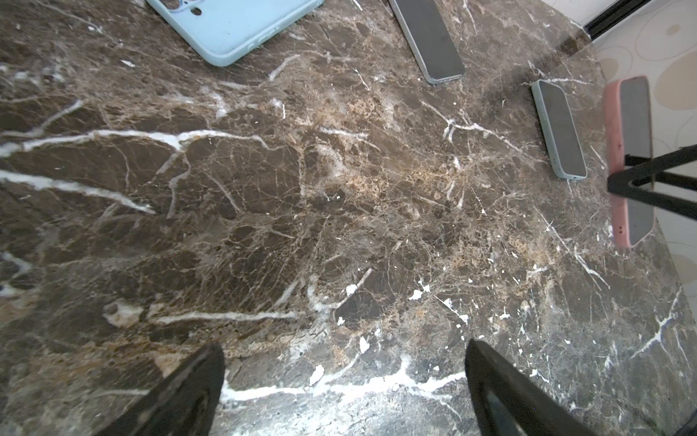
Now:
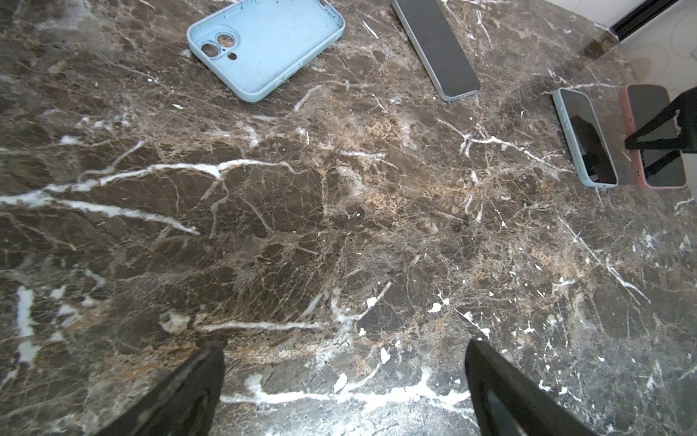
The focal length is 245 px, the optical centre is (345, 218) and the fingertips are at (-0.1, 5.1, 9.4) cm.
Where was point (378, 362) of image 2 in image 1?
[357, 352]
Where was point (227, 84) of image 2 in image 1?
[190, 43]
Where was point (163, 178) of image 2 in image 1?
[109, 146]
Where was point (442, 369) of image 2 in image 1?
[421, 357]
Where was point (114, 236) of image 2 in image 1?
[43, 213]
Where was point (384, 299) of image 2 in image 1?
[364, 286]
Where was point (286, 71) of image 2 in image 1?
[259, 34]
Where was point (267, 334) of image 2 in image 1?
[235, 325]
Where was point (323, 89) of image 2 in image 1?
[302, 59]
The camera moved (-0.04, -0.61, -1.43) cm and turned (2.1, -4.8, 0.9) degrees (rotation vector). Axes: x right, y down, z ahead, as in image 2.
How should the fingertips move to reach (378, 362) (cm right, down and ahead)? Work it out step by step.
Match in image 1: (357, 352)
Lens distortion: small
Corrected for the turn = (357, 352) rotated by (-2.1, 4.8, -0.9) degrees = (380, 365)
Disparity in y = 365 - 362 = 3 px, too small to triangulate
Depth ≈ 19.1 cm
Right of the camera ≈ 2.6 cm
Down from the camera ≈ 10.5 cm
From the fingertips = (right, down, depth) - fingertips = (2.6, 10.5, 19.1) - (-0.1, 5.1, 9.4) = (2.7, 5.4, 9.7) cm
Would closing now pinch that exact spot? no
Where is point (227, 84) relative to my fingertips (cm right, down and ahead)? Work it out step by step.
Match in image 1: (190, 43)
Lens distortion: small
Corrected for the turn = (190, 43) rotated by (-2.1, 4.8, -0.9) degrees = (218, 66)
Disparity in y = 66 - 84 = -18 px
Pixels from centre = 66 - 218 = -152 px
Depth = (focal length * move down - pixels from centre * move ahead) / disparity = (245 * (-0.61) - (-152) * (-1.43)) / (-18) = (-149.45 - 217.36) / (-18) = -366.81 / (-18) = 20.4 cm
Right of the camera ≈ -9.8 cm
Down from the camera ≈ -10.5 cm
From the fingertips = (right, down, depth) - fingertips = (-9.8, -10.5, 20.4) - (-0.1, 5.1, 9.4) = (-9.7, -15.6, 11.0) cm
Would closing now pinch that exact spot? no
